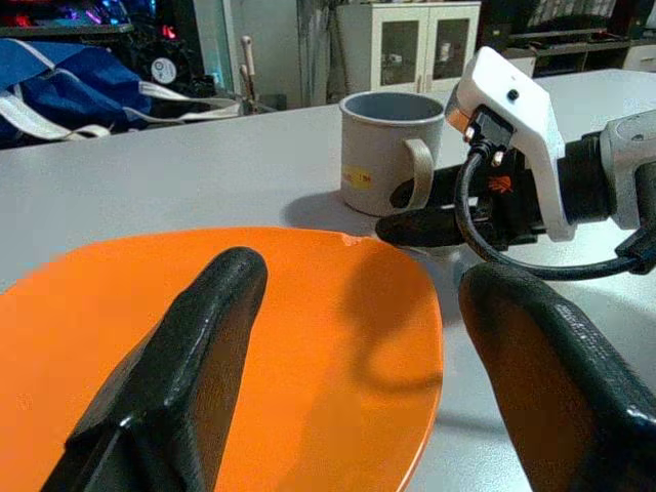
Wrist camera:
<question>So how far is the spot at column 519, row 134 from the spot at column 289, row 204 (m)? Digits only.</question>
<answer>0.194</answer>
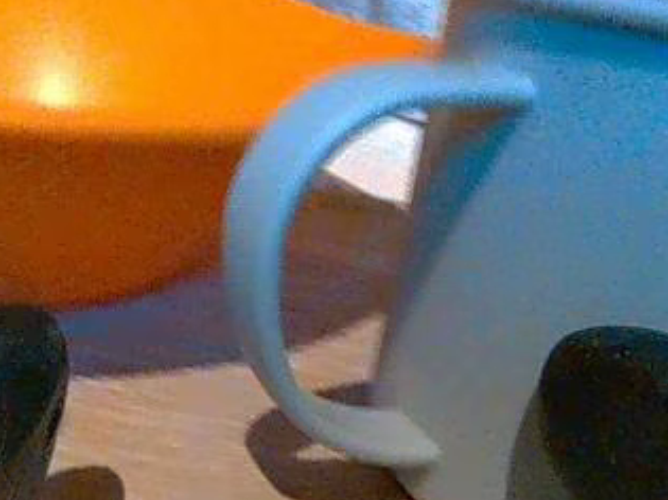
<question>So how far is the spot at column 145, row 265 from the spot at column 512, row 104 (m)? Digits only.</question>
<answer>0.086</answer>
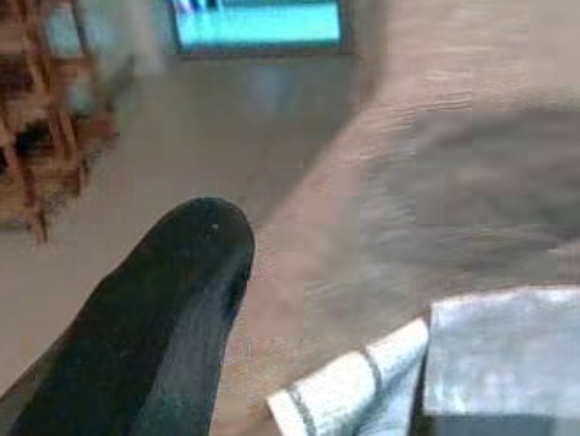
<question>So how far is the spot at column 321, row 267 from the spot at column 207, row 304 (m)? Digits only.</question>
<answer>0.176</answer>
